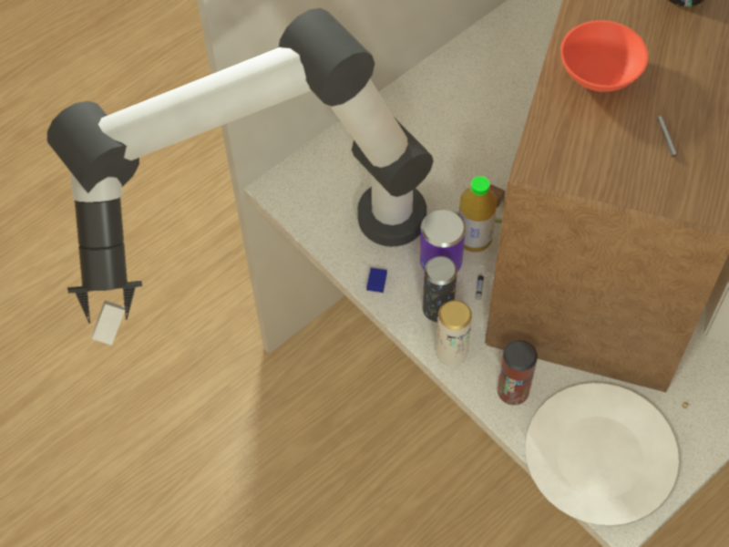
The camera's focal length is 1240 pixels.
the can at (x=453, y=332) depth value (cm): 194
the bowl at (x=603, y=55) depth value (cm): 176
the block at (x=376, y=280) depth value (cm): 211
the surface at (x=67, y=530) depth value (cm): 258
